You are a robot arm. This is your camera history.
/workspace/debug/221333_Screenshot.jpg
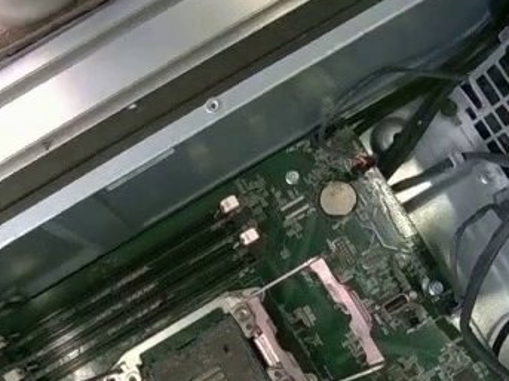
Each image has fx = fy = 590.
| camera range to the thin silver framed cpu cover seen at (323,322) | 32.4 cm |
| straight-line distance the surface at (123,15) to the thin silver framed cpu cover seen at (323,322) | 22.5 cm |
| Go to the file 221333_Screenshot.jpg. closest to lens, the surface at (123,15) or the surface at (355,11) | the surface at (355,11) |
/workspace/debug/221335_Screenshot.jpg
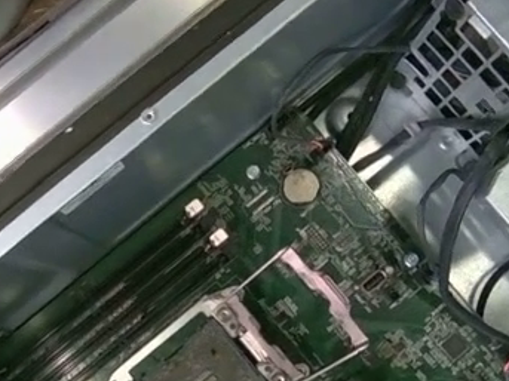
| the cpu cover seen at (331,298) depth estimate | 32.3 cm |
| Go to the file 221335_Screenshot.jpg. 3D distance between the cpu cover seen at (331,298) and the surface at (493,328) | 9.9 cm |
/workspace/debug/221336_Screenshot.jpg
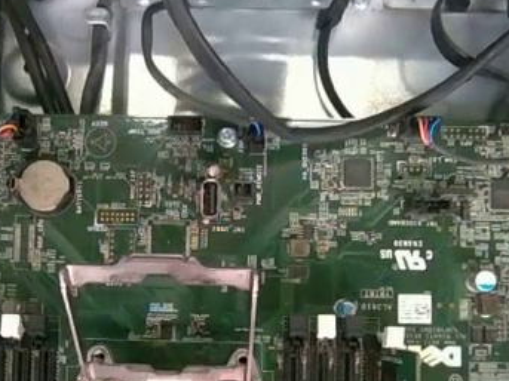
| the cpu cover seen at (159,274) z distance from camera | 22.6 cm |
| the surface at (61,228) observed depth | 22.7 cm |
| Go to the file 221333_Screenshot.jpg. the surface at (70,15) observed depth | 36.9 cm |
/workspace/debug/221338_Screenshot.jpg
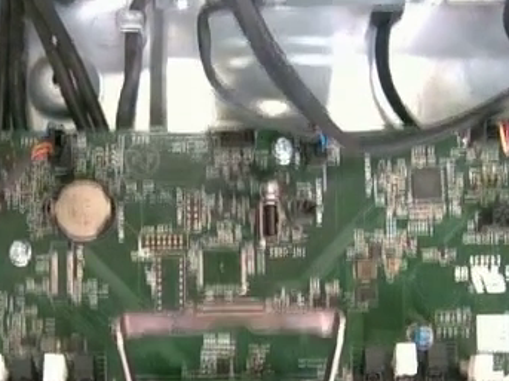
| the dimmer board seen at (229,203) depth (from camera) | 21.2 cm |
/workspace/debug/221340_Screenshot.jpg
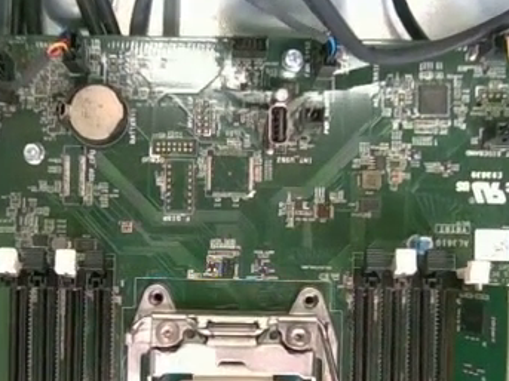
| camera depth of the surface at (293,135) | 22.0 cm |
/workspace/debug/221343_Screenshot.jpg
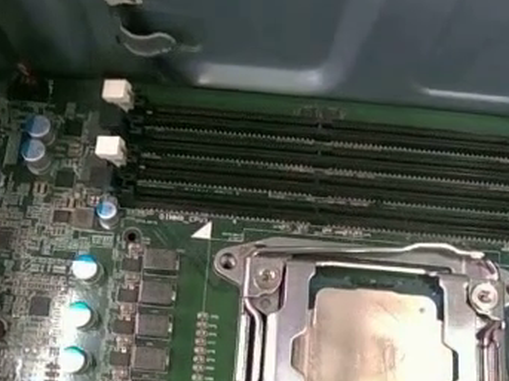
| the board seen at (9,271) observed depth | 18.3 cm |
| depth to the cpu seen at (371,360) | 17.6 cm |
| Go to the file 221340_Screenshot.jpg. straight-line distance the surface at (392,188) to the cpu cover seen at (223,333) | 8.1 cm |
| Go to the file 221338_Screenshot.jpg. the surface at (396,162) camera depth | 21.9 cm |
